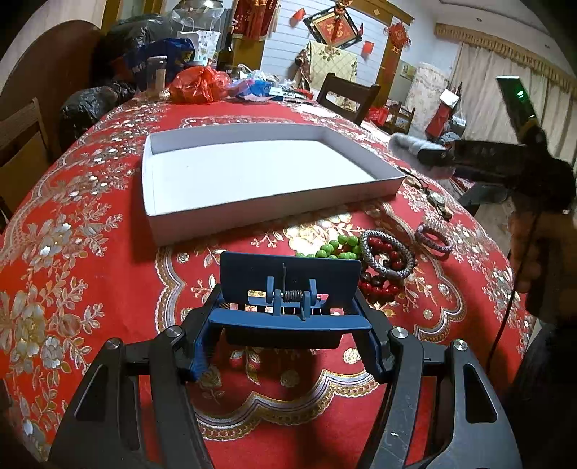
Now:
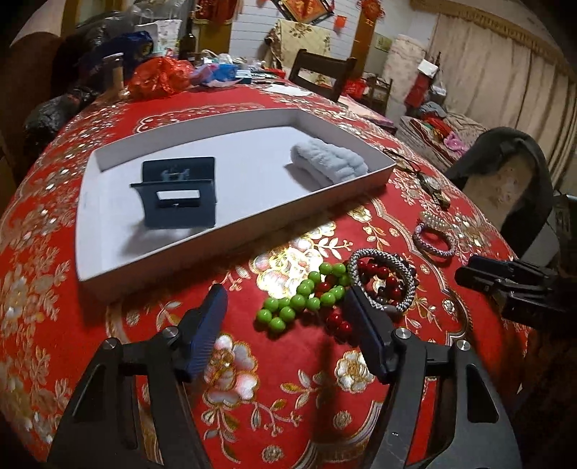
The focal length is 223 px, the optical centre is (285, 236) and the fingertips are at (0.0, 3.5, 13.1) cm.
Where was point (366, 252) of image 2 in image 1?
[375, 233]
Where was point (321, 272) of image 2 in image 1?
[339, 241]
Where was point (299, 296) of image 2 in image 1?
[323, 251]
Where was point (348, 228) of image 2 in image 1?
[361, 219]
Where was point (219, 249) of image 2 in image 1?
[258, 219]
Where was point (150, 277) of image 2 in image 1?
[199, 231]
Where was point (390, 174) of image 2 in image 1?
[399, 185]
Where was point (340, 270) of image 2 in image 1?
[354, 241]
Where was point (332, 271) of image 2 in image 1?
[348, 241]
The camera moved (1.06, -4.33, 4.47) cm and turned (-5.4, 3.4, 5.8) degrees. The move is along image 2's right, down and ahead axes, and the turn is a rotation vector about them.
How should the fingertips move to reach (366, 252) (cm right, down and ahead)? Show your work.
Match in image 1: (375, 233)
Lens distortion: small
Corrected for the turn = (375, 233) rotated by (5.4, -3.4, -5.8) degrees = (359, 204)
Shift in y = 204 - 252 = -48 px
Pixels from centre = 204 - 236 = -32 px
Depth = (focal length * move down - pixels from centre * move ahead) / shift = (223 * (-4.33) - (-32) * 4.47) / (-48) = (-965.59 - (-143.04)) / (-48) = -822.55 / (-48) = 17.1 cm
Right of the camera: about 6.6 cm
Down from the camera: about 1.3 cm
From the fingertips = (right, down, depth) - fingertips = (6.6, 1.3, 17.1) - (0.0, 3.5, 13.1) = (6.6, -2.2, 4.0) cm
Would the fingertips close on that exact spot? no
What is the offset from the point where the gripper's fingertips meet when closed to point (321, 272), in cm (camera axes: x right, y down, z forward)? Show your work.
Match in image 1: (339, 241)
Lens distortion: small
Corrected for the turn = (339, 241) rotated by (5.4, -3.4, -5.8) degrees = (325, 215)
Shift in y = 215 - 272 = -57 px
Pixels from centre = 215 - 236 = -21 px
Depth = (focal length * move down - pixels from centre * move ahead) / shift = (223 * (-4.33) - (-21) * 4.47) / (-57) = (-965.59 - (-93.87)) / (-57) = -871.72 / (-57) = 15.3 cm
Right of the camera = (x - centre x) * depth / focal length = (321 - 285) * 15.3 / 223 = 2.5 cm
Down from the camera = (y - centre y) * depth / focal length = (272 - 236) * 15.3 / 223 = 2.5 cm
From the fingertips = (right, down, depth) - fingertips = (2.5, 2.5, 15.3) - (0.0, 3.5, 13.1) = (2.5, -1.0, 2.2) cm
Would the fingertips close on that exact spot? no
